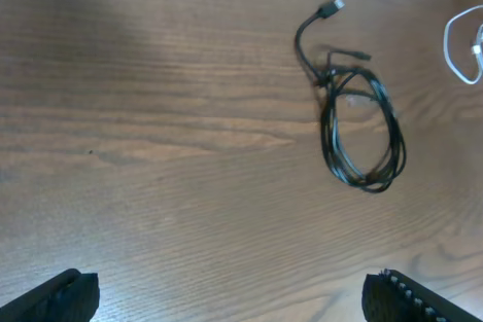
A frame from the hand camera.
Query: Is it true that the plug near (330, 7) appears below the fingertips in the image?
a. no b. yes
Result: a. no
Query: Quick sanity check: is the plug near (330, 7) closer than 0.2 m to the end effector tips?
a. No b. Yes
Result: a. No
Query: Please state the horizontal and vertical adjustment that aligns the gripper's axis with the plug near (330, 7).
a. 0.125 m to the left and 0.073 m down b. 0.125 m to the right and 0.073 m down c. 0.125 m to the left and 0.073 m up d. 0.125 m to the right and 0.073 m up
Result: d. 0.125 m to the right and 0.073 m up
